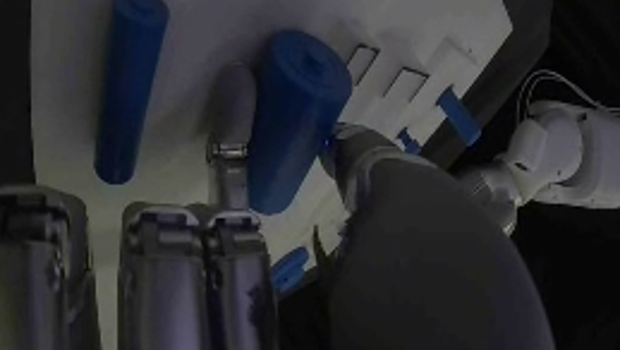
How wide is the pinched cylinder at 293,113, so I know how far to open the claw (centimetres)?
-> 2.7 cm
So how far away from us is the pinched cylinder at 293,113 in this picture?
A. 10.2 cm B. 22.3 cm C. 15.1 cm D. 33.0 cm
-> A
